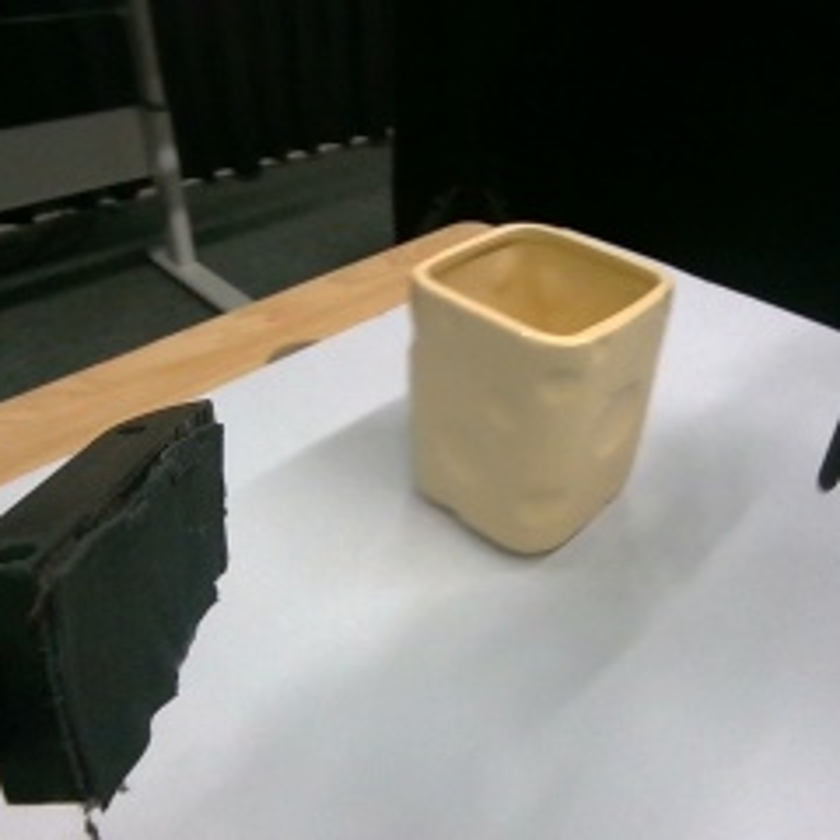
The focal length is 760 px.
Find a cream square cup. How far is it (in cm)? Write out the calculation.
Location: (540, 306)
Endpoints: (487, 538), (553, 230)
Apparent span = √((553 − 487)² + (538 − 230)²) = 315 px
Real span ≈ 13.5 cm
Distance from the camera = focal length × real span ÷ apparent span = 760 × 13.5 ÷ 315 = 32.6 cm
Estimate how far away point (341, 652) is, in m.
0.284
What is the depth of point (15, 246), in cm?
188.9
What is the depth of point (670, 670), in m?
0.285
